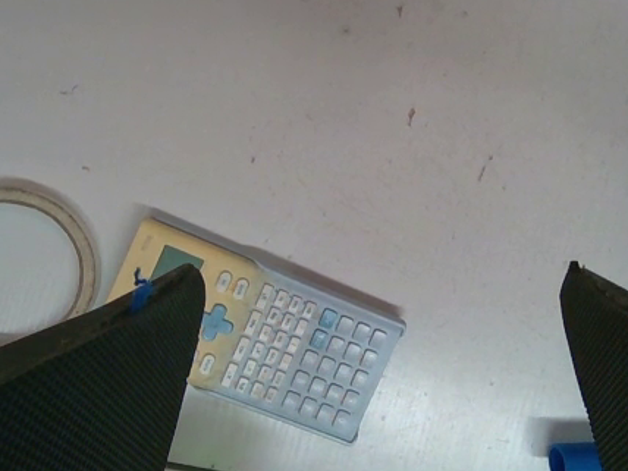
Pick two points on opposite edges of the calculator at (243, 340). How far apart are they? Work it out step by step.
True span ≈ 8.0 cm
Opposite edges: (219, 394), (277, 266)
Span in pixels = sqrt((277 - 219)^2 + (394 - 266)^2) = 141 px
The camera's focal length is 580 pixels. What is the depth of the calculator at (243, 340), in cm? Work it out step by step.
Depth = focal length * true span / span in pixels = 580 * 8.0 / 141 = 32.9 cm
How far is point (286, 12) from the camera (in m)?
0.333
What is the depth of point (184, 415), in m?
0.335
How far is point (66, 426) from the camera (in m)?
0.085
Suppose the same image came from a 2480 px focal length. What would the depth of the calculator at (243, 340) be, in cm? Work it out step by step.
Depth = focal length * true span / span in pixels = 2480 * 8.0 / 141 = 140.7 cm
